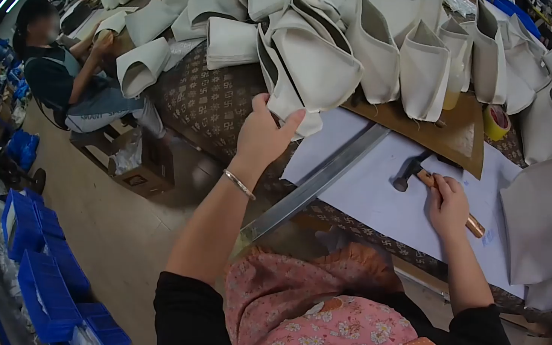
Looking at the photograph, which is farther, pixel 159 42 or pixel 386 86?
pixel 159 42

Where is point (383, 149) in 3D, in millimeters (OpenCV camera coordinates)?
(222, -45, 441)

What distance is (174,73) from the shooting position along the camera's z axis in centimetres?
61.0

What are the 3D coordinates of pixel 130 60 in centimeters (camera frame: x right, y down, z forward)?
(-46.0, -34.1, 55.5)

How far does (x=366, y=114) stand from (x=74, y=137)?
1472mm

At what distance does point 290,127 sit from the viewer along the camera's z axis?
13.30 inches

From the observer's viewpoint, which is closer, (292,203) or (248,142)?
(248,142)

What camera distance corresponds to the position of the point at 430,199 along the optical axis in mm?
386

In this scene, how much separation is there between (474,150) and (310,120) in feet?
1.271

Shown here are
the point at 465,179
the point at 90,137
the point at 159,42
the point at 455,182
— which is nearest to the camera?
the point at 455,182

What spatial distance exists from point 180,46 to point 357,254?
86.5cm

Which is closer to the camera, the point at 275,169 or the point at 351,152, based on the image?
the point at 351,152

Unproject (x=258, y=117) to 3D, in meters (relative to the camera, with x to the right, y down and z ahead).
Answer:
(-0.026, -0.079, 0.330)

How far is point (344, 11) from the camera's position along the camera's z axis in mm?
536

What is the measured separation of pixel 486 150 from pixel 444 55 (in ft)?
1.080

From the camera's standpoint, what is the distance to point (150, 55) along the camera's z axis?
0.563 meters

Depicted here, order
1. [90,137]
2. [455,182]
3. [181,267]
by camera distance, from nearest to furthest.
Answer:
1. [181,267]
2. [455,182]
3. [90,137]

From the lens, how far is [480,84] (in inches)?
15.55

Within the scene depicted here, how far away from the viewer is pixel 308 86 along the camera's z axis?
39.5 centimetres

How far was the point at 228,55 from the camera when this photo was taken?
0.492 m

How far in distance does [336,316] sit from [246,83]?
0.532 meters

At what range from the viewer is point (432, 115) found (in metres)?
0.371

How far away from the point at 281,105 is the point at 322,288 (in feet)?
1.593
